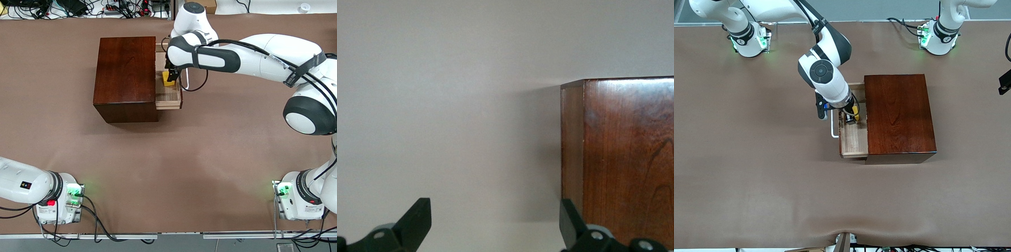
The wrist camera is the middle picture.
Pick the farther one: the surface at (371, 205) or the box at (632, 159). -> the surface at (371, 205)
50 cm: is the surface at (464, 213) farther than that from the camera? -> yes
Let me know the depth of the surface at (480, 95). In cm, please. -> 61.8 cm
What's the distance from my viewpoint to the surface at (425, 121) in cm? -> 63.4 cm
